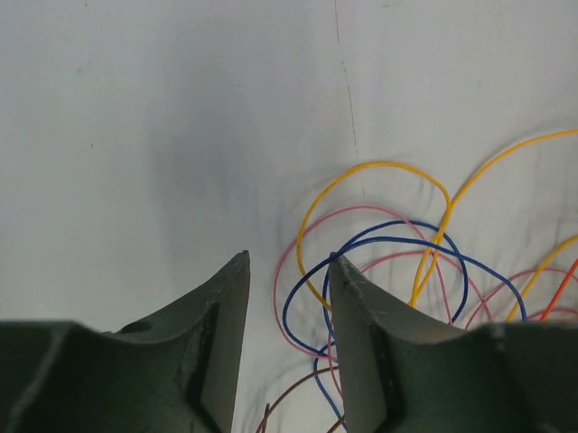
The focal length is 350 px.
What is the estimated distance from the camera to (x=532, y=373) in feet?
0.104

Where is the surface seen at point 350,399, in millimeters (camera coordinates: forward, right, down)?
(93, 16, 48)

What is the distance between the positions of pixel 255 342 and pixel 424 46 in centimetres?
16.6

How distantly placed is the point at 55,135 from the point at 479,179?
20.1 centimetres

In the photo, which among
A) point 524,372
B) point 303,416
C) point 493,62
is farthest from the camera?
point 303,416

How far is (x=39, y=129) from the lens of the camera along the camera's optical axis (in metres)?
0.153

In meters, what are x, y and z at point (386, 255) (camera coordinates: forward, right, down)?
(0.180, 0.048, 0.019)

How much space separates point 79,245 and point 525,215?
223mm

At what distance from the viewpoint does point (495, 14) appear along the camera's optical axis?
16.4cm

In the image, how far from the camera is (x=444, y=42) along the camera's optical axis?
6.46 inches

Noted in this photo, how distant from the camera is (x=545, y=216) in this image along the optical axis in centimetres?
18.5

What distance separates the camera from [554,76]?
17.2cm

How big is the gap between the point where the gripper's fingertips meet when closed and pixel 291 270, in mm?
28

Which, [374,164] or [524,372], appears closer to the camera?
[524,372]

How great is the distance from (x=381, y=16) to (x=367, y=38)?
0.012m

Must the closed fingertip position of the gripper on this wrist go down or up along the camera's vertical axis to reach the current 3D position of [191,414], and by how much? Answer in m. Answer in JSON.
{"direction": "down", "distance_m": 0.021}

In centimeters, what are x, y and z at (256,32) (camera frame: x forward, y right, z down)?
(15.5, -1.6, -8.3)

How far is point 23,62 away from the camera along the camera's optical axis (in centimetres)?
14.8

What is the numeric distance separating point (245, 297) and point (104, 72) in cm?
11.5

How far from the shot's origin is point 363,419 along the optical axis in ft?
0.264

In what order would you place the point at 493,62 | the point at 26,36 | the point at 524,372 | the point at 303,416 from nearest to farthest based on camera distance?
1. the point at 524,372
2. the point at 26,36
3. the point at 493,62
4. the point at 303,416

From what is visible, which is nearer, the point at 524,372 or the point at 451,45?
the point at 524,372

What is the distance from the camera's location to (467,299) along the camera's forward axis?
0.621ft

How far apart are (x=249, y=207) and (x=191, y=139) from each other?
4.1 cm

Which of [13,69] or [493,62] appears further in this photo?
[493,62]

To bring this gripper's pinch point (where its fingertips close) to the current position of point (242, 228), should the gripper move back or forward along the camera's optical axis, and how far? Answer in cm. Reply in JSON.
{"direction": "forward", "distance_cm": 2.0}

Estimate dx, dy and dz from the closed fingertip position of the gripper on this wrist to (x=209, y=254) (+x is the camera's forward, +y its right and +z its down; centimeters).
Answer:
(2.1, -3.8, -0.1)
